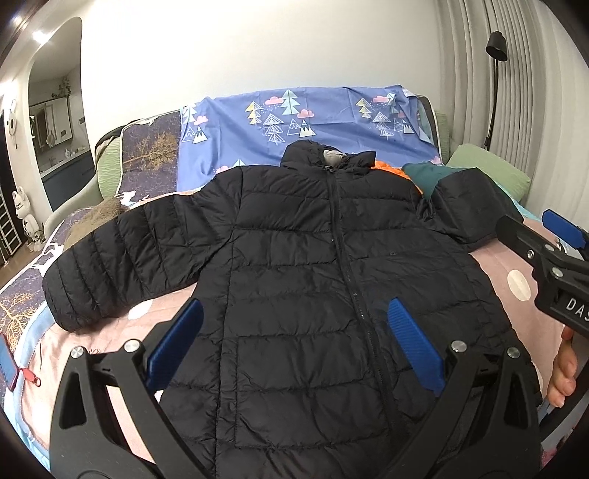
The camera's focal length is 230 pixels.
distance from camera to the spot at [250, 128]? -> 107.1 cm.
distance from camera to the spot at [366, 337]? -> 24.7 cm.
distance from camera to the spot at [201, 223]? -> 38.8 cm.
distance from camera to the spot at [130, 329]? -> 29.7 cm.
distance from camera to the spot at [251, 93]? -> 104.8 cm.
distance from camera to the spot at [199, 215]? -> 39.3 cm.
